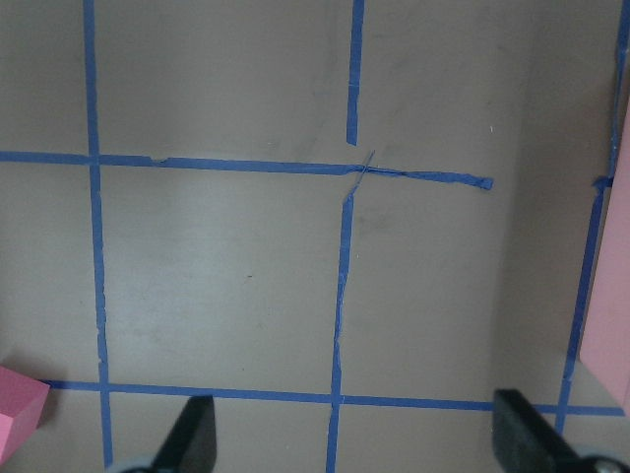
The distance from the camera to the pink cube at (23, 394) is 44.8 cm.
The lateral offset of the pink cube at (23, 394) from the gripper fingertips is 30.4 cm left.
